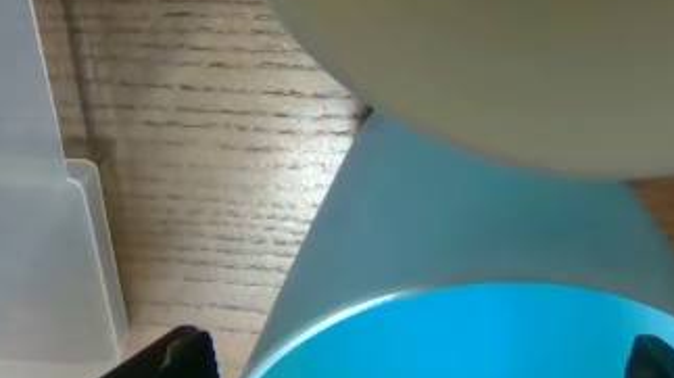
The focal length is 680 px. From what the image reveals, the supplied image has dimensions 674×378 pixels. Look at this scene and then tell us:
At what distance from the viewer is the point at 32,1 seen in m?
0.151

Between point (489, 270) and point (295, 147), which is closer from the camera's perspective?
point (489, 270)

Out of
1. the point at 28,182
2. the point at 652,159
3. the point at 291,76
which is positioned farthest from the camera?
the point at 28,182

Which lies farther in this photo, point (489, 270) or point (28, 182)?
point (28, 182)

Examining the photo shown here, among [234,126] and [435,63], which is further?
[234,126]

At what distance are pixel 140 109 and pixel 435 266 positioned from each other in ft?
0.343

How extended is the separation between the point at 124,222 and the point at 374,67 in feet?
0.440

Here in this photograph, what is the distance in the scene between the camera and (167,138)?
0.167 m

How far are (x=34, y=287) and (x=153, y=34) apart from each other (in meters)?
0.086

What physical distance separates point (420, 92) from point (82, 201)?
134 millimetres

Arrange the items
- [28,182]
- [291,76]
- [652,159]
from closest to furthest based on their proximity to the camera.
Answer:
[652,159], [291,76], [28,182]

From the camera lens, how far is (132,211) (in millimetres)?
182

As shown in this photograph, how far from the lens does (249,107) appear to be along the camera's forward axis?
0.525 ft

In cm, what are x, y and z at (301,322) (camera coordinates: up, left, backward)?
(-1.6, 0.4, -8.3)

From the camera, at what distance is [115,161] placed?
0.567 feet

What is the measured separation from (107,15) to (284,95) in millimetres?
42

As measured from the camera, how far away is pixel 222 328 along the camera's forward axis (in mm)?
202

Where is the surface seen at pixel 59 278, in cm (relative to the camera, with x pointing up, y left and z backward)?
(-2.4, 7.4, -19.4)

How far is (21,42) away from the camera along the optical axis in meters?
0.155

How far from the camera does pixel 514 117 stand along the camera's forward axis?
0.067 m

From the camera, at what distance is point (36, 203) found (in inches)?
7.09

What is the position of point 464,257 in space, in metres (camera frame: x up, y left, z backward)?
(-0.008, -0.015, -0.081)

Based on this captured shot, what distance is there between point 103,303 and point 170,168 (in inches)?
2.02
